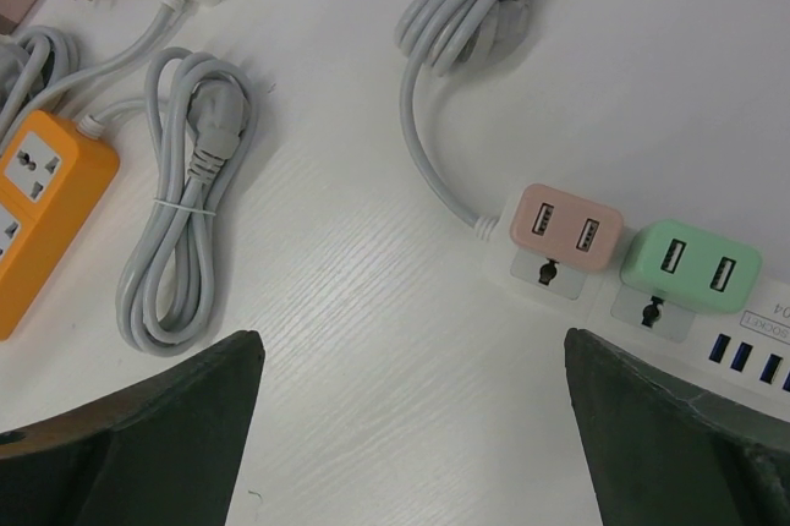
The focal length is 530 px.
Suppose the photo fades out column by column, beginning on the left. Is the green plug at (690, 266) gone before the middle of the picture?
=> No
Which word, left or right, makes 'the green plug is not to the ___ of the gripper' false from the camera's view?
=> Right
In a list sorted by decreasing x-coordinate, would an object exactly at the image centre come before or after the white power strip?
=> After
